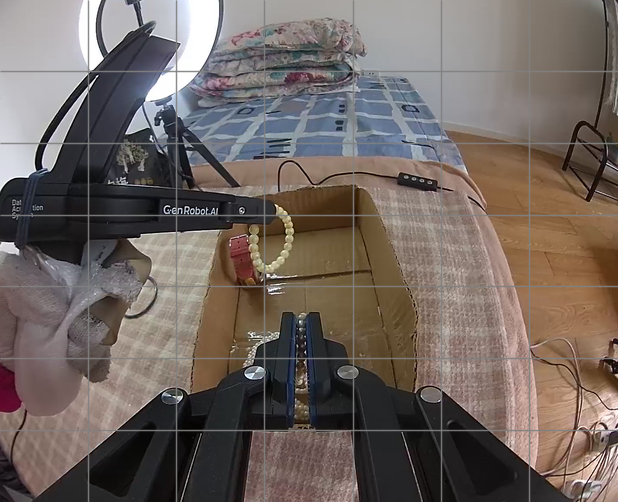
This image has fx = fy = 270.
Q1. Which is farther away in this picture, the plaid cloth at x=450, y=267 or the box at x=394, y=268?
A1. the plaid cloth

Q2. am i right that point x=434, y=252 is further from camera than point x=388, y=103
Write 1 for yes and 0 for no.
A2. 0

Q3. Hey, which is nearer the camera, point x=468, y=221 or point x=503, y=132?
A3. point x=468, y=221

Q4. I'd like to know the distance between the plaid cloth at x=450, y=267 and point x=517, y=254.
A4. around 65.7 cm

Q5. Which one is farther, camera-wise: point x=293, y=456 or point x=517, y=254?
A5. point x=517, y=254

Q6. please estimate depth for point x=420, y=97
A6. around 86.3 cm

